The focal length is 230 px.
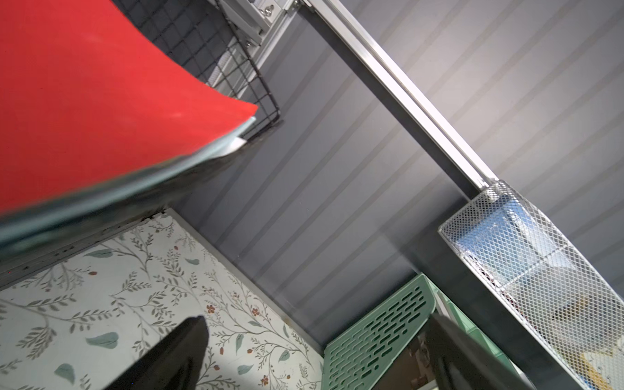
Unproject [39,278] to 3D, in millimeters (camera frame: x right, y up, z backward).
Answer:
(-324, -93, -279)

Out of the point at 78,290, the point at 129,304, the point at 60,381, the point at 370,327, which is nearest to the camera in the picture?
the point at 60,381

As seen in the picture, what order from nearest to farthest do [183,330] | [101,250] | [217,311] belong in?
[183,330], [101,250], [217,311]

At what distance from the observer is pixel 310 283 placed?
51.6 centimetres

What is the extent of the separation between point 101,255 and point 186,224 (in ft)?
0.536

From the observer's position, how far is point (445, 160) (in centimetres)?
40.3

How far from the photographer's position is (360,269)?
0.487 m

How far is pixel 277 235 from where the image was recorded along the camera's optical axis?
0.496 m

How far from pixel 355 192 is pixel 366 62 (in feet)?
0.676

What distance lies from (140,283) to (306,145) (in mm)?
336

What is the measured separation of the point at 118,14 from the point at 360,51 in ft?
1.047

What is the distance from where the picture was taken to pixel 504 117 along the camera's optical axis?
0.368 meters

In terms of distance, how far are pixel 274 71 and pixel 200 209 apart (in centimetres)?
30.9

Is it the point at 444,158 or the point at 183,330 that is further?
the point at 444,158

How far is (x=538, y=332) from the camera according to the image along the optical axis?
12.80 inches

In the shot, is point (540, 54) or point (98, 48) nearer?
point (98, 48)

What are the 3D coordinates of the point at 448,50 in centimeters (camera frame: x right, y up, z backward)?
(21.0, 20.9, -35.8)

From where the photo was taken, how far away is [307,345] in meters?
0.496

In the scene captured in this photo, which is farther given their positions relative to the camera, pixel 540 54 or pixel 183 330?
pixel 540 54

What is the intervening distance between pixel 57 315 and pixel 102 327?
4.6 centimetres

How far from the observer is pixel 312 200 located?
0.462 metres

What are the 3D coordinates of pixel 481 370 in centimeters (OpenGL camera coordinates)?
(4.8, -4.6, -6.5)

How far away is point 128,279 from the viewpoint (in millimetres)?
343
